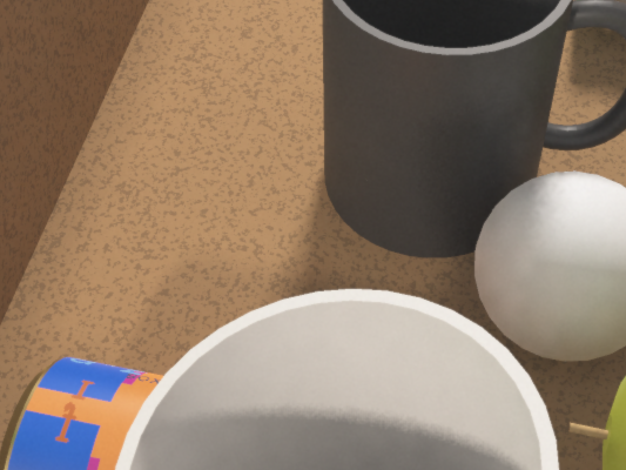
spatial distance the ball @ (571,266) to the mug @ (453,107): 6.5 centimetres
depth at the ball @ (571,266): 39.4 centimetres
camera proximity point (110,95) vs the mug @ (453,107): the mug @ (453,107)
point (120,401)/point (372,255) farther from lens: point (372,255)
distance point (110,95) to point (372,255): 14.0 centimetres
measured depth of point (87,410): 35.9 centimetres
